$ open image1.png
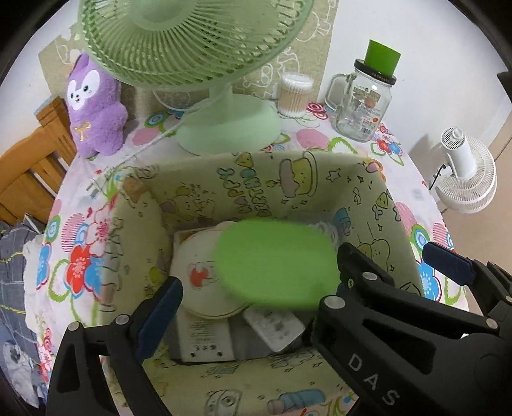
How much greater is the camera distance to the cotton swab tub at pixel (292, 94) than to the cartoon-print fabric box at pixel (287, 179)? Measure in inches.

5.0 inches

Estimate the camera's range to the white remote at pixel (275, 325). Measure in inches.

4.7 inches

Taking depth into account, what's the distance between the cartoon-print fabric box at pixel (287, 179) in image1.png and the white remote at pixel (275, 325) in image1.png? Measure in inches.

4.2 inches

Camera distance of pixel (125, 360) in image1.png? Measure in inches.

1.8 inches

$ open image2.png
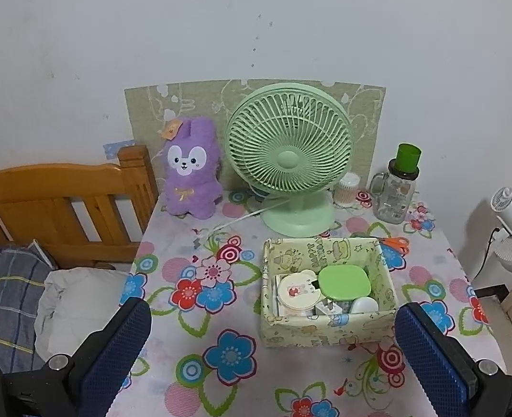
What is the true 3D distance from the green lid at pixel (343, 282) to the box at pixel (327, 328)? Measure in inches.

4.5 inches

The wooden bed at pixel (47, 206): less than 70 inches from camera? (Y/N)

Y

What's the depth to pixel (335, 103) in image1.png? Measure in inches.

11.6 inches

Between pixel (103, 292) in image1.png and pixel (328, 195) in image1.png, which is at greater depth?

pixel (328, 195) in image1.png

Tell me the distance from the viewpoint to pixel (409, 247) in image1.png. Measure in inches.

4.0 inches

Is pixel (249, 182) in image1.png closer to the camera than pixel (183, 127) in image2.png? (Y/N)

Y

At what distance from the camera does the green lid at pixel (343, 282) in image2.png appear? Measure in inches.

18.3 inches

